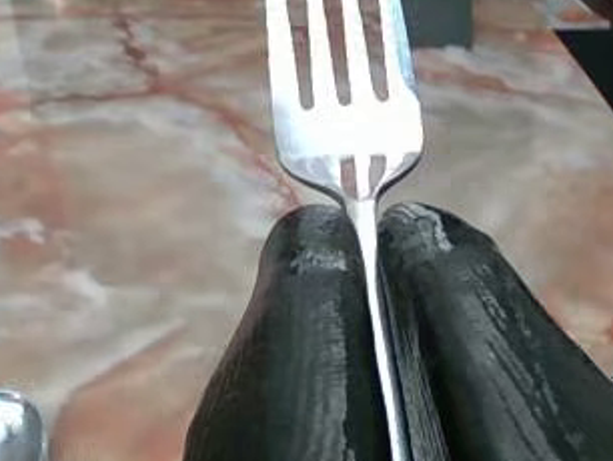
<question>From the camera's viewpoint, is the spot at (609, 245) closer in than the spot at (449, 235)?</question>
<answer>nope</answer>
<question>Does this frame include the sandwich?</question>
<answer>nope</answer>
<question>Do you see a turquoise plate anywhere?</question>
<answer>nope</answer>
<question>Which is the far one, the spot at (55, 253) or the silver fork? Tell me briefly.</question>
<answer>Probably the spot at (55, 253).</answer>
